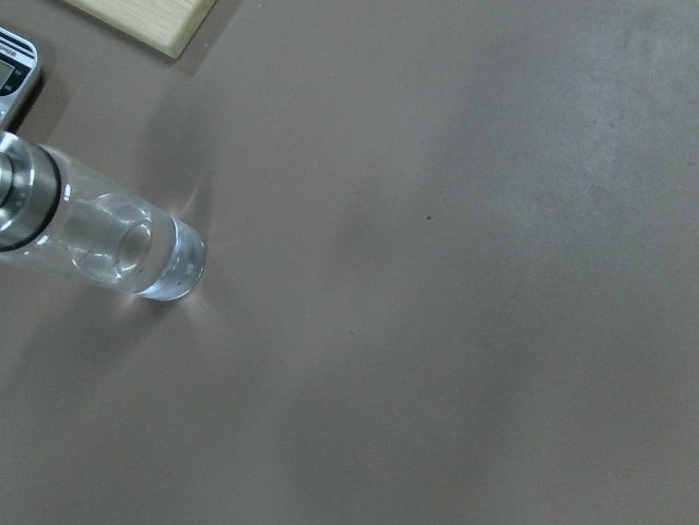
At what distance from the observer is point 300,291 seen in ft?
1.180

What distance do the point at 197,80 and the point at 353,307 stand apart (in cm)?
22.0

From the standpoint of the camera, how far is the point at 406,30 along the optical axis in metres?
0.380

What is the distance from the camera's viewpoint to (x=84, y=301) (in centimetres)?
38.4

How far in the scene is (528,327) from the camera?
333 millimetres

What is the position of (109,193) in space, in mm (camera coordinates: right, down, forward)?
(-129, -36, 270)

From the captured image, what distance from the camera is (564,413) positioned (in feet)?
1.055

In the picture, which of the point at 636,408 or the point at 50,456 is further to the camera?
the point at 50,456

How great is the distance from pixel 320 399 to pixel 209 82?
0.845 ft

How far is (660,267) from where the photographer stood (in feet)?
1.072

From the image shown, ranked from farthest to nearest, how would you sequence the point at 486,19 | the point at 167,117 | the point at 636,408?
the point at 167,117 > the point at 486,19 > the point at 636,408

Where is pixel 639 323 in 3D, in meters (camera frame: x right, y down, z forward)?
(0.185, 0.040, 0.323)

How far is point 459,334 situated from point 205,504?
0.209 m

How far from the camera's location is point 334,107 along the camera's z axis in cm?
37.8

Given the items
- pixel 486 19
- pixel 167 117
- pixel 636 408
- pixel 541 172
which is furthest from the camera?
pixel 167 117

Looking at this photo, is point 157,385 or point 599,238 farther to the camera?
point 157,385

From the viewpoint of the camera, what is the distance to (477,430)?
1.075ft

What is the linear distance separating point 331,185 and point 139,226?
13.7 cm

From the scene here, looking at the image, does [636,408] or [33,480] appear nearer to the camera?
[636,408]

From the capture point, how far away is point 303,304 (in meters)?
0.358

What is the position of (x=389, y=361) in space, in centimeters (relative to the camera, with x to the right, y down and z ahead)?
(2.6, 6.8, 34.3)

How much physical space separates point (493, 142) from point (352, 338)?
0.555ft

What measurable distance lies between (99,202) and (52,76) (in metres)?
0.238
